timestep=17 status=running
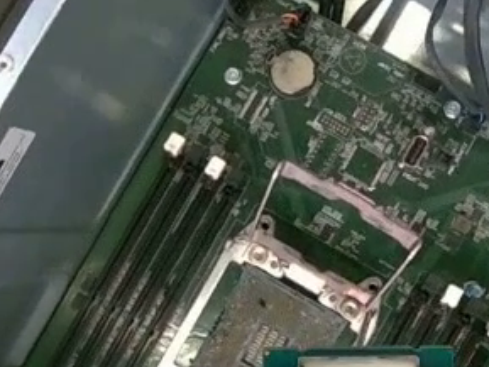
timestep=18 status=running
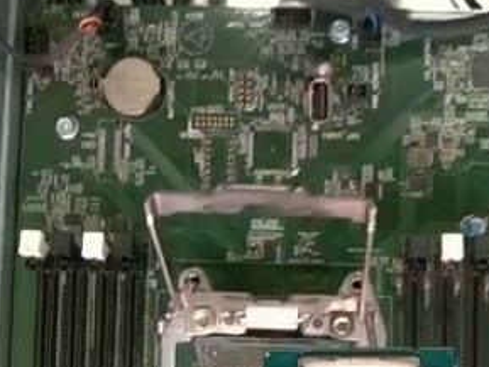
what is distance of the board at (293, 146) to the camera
9.1 inches
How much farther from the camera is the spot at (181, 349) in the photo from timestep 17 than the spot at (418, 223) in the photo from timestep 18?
3.1 inches
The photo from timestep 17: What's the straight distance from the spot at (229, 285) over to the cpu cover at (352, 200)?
2.6 inches
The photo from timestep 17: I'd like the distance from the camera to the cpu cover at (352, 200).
11.7 inches
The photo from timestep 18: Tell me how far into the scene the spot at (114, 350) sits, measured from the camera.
9.2 inches
